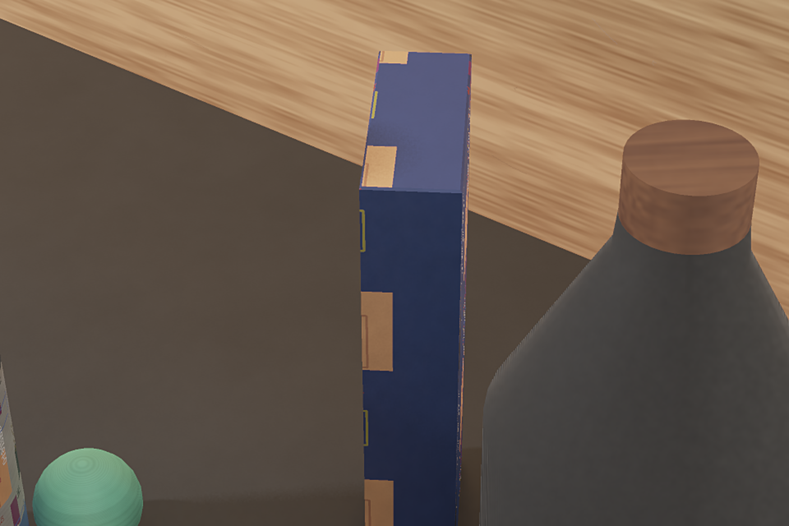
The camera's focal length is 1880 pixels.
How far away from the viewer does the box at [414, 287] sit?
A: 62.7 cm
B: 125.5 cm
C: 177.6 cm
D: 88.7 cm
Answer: A
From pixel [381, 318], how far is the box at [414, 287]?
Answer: 1.8 cm.
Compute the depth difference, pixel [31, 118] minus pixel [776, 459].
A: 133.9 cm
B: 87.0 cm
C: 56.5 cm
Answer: C
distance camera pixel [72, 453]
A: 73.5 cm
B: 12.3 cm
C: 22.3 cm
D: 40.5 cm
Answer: A
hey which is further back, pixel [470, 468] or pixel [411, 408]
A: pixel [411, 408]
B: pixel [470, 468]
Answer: B
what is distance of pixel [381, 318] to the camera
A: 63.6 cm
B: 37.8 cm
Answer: A
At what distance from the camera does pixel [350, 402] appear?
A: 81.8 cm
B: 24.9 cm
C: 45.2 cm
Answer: A
